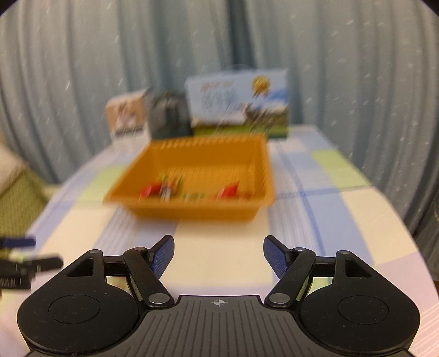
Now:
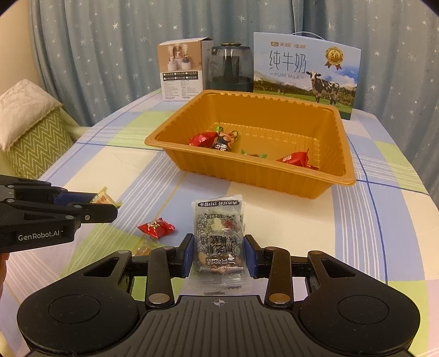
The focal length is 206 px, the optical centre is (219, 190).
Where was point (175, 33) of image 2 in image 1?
[120, 88]
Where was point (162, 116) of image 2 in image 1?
[118, 171]
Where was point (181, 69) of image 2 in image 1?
[128, 125]
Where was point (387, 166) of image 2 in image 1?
[324, 172]
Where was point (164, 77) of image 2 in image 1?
[115, 133]
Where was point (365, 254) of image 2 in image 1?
hidden
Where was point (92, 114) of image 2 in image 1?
[57, 173]
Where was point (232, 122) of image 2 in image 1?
[176, 166]
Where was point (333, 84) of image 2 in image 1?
[265, 110]
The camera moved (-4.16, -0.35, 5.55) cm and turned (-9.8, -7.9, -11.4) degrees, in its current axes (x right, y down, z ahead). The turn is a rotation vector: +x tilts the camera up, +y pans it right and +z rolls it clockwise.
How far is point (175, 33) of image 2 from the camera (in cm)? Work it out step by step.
In image 1: (120, 88)
Lens distortion: too large to triangulate
Depth ~ 60.0 cm
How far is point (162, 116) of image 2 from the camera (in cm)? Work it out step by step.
In image 1: (118, 171)
Lens distortion: too large to triangulate
Depth ~ 48.3 cm
